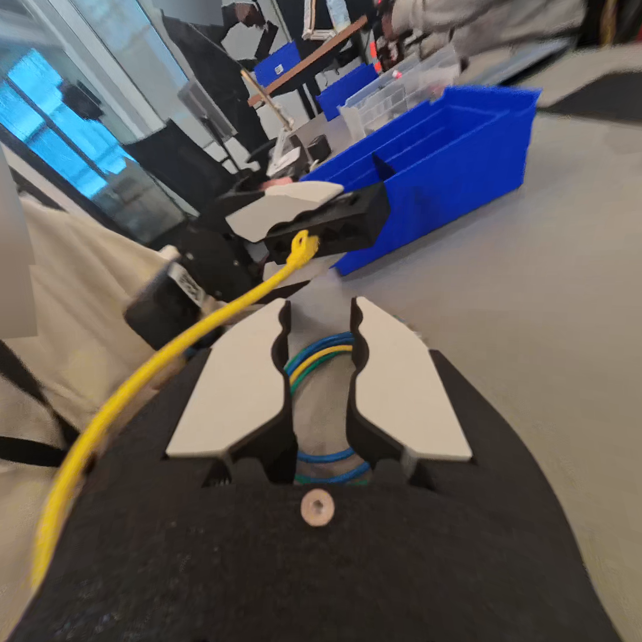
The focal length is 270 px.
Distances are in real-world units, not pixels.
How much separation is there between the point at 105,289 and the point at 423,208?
42.6 centimetres

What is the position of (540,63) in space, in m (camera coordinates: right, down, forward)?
(0.461, -0.540, 0.565)

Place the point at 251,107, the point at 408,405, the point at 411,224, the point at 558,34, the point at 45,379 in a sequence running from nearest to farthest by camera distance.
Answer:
the point at 408,405, the point at 45,379, the point at 411,224, the point at 558,34, the point at 251,107

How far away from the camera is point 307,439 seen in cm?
26.9

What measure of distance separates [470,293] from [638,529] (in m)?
0.20

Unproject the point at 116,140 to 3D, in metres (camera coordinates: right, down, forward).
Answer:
(-2.877, -2.538, 3.790)

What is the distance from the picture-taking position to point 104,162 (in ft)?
12.54

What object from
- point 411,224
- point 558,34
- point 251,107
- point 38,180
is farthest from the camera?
point 251,107

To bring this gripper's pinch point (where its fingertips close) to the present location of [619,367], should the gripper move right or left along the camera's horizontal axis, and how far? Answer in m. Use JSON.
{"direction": "right", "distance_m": 0.209}

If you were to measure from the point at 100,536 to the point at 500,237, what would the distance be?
390mm

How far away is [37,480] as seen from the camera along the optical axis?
0.24 metres

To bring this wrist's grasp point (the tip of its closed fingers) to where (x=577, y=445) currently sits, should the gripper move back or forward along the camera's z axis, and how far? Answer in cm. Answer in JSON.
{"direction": "forward", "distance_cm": 3.0}

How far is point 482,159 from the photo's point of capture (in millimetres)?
318

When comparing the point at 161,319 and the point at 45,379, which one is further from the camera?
the point at 45,379

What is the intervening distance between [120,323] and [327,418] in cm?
29.5

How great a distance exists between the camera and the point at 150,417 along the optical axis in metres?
0.07

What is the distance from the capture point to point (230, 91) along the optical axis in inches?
70.24

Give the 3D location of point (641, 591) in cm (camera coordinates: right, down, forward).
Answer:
(15.5, 13.1, 13.0)

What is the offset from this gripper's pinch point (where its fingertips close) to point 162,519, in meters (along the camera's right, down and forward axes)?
(-0.027, 0.045, -0.096)

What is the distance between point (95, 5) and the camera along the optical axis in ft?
11.29

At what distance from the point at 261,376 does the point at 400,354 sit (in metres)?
0.05

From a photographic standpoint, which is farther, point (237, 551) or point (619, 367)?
point (619, 367)

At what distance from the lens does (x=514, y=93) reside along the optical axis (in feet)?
1.01

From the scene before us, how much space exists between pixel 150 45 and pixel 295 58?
150.29 inches

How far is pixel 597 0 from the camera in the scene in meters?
0.80

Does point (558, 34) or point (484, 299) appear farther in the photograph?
point (558, 34)

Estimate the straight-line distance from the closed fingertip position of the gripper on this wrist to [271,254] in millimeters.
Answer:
89
